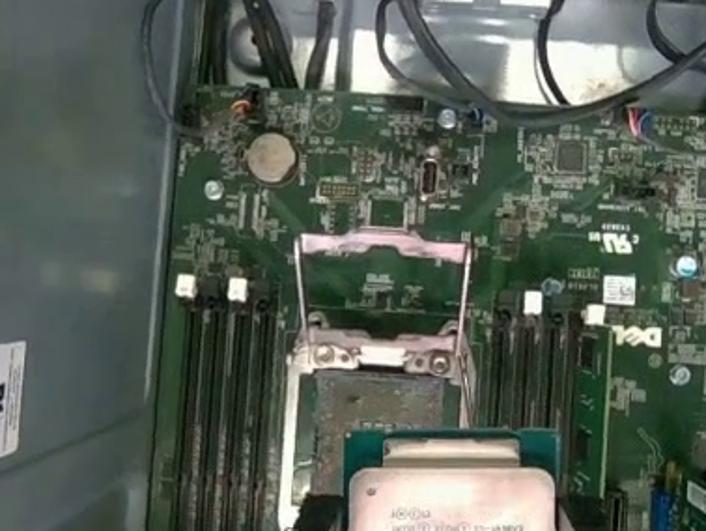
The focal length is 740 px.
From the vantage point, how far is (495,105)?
279 millimetres

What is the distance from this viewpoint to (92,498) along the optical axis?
26.4 centimetres

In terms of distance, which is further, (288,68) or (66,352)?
(288,68)

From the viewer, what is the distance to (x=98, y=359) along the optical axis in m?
0.26

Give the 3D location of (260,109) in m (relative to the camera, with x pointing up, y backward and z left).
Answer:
(0.065, -0.309, 0.038)

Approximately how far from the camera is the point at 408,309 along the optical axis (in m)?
0.30

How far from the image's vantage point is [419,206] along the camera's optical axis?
30.3 cm

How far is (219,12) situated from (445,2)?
13.7cm

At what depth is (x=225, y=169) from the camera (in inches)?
12.23

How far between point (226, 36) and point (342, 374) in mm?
156

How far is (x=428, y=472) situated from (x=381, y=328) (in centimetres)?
15.1

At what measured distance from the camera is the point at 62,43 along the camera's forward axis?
0.690ft

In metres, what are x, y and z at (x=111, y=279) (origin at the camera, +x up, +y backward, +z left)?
(-0.005, -0.262, 0.083)

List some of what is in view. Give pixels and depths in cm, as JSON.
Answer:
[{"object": "cpu cover", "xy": [383, 242], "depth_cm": 29.6}]

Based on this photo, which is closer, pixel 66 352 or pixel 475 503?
pixel 475 503

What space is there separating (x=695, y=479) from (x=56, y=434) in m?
0.21

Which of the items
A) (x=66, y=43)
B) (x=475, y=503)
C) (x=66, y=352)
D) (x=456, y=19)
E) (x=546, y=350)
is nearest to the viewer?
(x=475, y=503)

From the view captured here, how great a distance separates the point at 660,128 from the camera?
29.5 cm
